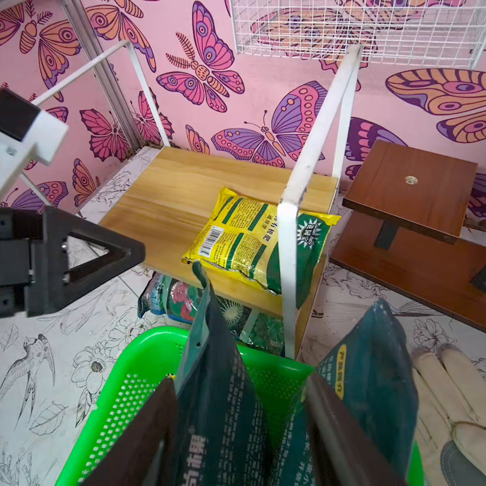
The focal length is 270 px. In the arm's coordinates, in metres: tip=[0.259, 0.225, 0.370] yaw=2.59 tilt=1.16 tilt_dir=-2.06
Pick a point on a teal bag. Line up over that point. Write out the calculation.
Teal bag: at (221, 446)
Where the gripper would land: (272, 446)
Error right in the image: about -0.026 m
Error up in the image: about -0.007 m
Image right, in the arm's axes = (cos(yaw), sin(yaw)) = (cos(2.59), sin(2.59)) = (-0.852, 0.524)
Image up, in the arm's axes = (-sin(yaw), cos(yaw)) = (-0.524, -0.852)
Move = error right * image right + error up * image up = -0.026 * (-0.852, 0.524) + (-0.007) * (-0.524, -0.852) = (0.026, -0.008) m
Goal = tip + move = (0.259, 0.225) + (0.026, -0.008) = (0.285, 0.217) m
Distance to move = sqrt(0.026^2 + (-0.008)^2) = 0.027 m
Lined up before moving (within 0.02 m)? 0.027 >= 0.02, so no
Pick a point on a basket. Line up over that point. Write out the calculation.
Basket: at (150, 357)
Where the gripper would land: (272, 446)
Error right in the image: about -0.177 m
Error up in the image: about 0.108 m
Image right, in the arm's axes = (cos(yaw), sin(yaw)) = (cos(2.59), sin(2.59)) = (-0.852, 0.524)
Image up, in the arm's axes = (-sin(yaw), cos(yaw)) = (-0.524, -0.852)
Move = error right * image right + error up * image up = -0.177 * (-0.852, 0.524) + 0.108 * (-0.524, -0.852) = (0.094, -0.185) m
Goal = tip + move = (0.259, 0.225) + (0.094, -0.185) = (0.353, 0.040) m
Distance to move = sqrt(0.094^2 + (-0.185)^2) = 0.208 m
Lined up before moving (within 0.02 m)? 0.208 >= 0.02, so no
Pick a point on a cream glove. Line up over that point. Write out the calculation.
Cream glove: at (474, 451)
Where the gripper would land: (272, 446)
Error right in the image: about 0.240 m
Error up in the image: about 0.009 m
Image right, in the arm's axes = (cos(yaw), sin(yaw)) = (cos(2.59), sin(2.59)) = (-0.852, 0.524)
Image up, in the arm's axes = (-sin(yaw), cos(yaw)) = (-0.524, -0.852)
Move = error right * image right + error up * image up = 0.240 * (-0.852, 0.524) + 0.009 * (-0.524, -0.852) = (-0.209, 0.118) m
Goal = tip + move = (0.259, 0.225) + (-0.209, 0.118) = (0.050, 0.343) m
Distance to move = sqrt((-0.209)^2 + 0.118^2) = 0.240 m
Lined up before moving (within 0.02 m)? 0.240 >= 0.02, so no
